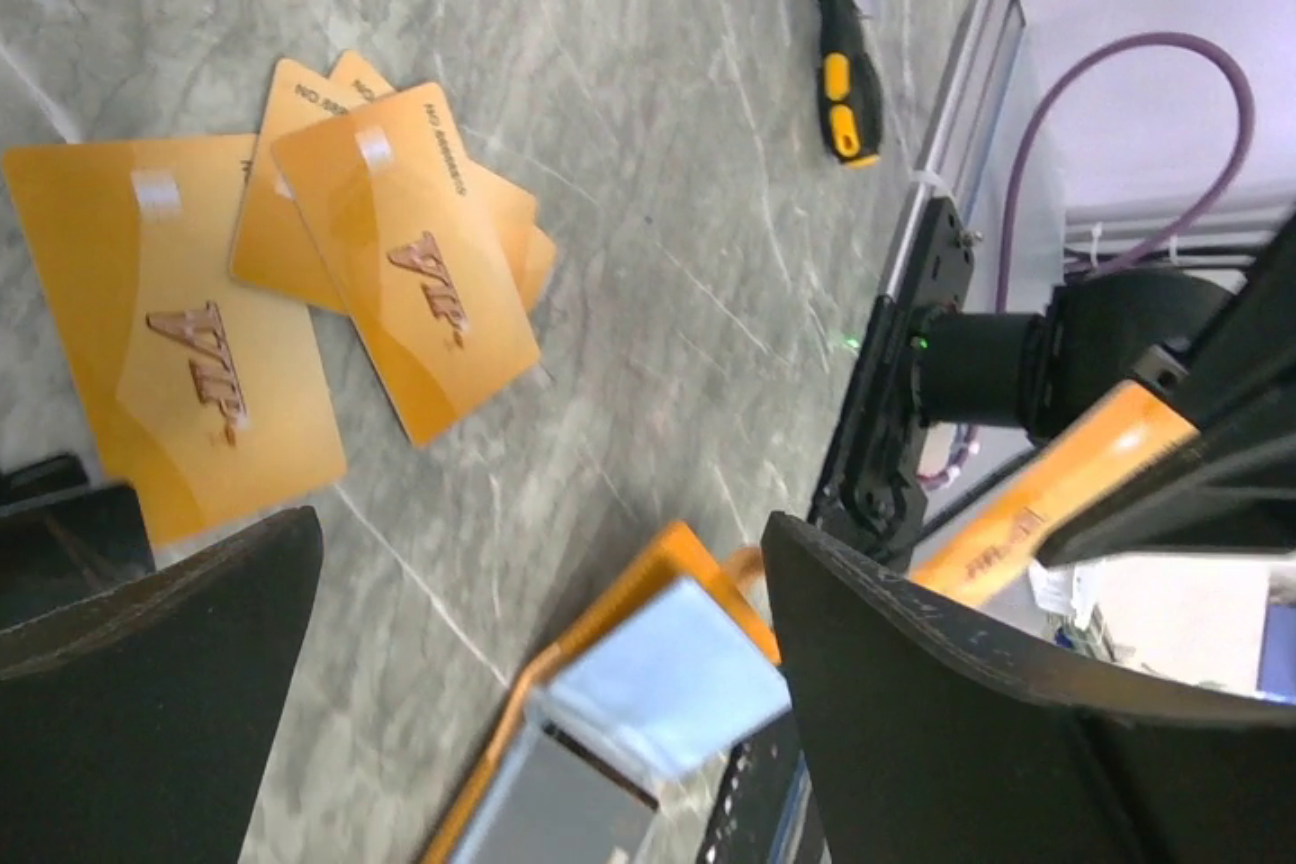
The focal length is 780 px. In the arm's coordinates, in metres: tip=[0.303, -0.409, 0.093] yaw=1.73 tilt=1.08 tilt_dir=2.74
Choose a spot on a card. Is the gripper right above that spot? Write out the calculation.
Card: pixel (188, 346)
Going straight down, the gripper lands at: (342, 491)
Gap right in the picture ≈ -0.039 m
Gap up in the picture ≈ 0.036 m
Picture right, in the arm's axes = (cos(yaw), sin(yaw)) = (cos(1.73), sin(1.73)) = (-0.159, 0.987)
Picture up, in the arm's axes = (-sin(yaw), cos(yaw)) = (-0.987, -0.159)
Move = gap right × picture right + gap up × picture up = -0.039 × (-0.159, 0.987) + 0.036 × (-0.987, -0.159) = (-0.029, -0.044) m
New position = tip + move = (0.303, -0.409) + (-0.029, -0.044) = (0.274, -0.453) m
Length of the move = √((-0.029)² + (-0.044)²) = 0.053 m
Lined up (within 0.02 m)? 0.053 ≥ 0.02, so no
